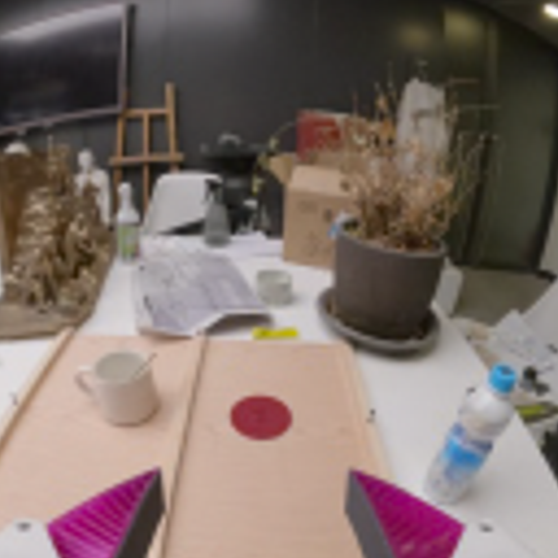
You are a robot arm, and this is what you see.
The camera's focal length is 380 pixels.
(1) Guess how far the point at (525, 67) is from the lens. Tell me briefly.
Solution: The point at (525, 67) appears at a camera distance of 257.4 centimetres.
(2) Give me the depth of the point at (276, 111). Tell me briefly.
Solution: In camera coordinates, the point at (276, 111) has a depth of 245.0 centimetres.
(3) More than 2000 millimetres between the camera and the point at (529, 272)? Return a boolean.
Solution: true
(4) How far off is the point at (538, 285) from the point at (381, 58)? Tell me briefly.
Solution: Measured in 3D, the distance from the point at (381, 58) to the point at (538, 285) is 266.6 centimetres.
